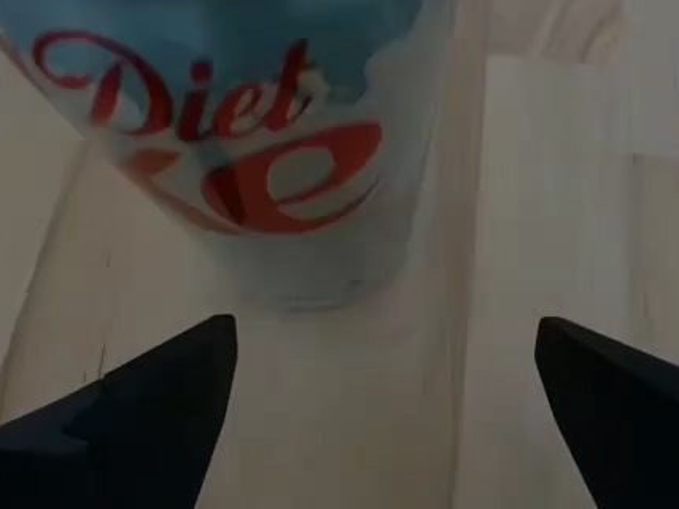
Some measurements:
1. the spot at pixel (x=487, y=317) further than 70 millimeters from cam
Yes
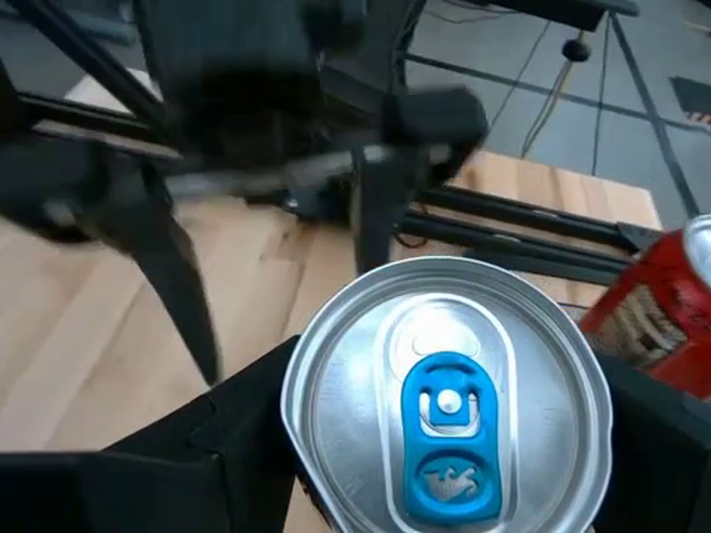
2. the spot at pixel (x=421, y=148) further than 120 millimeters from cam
Yes
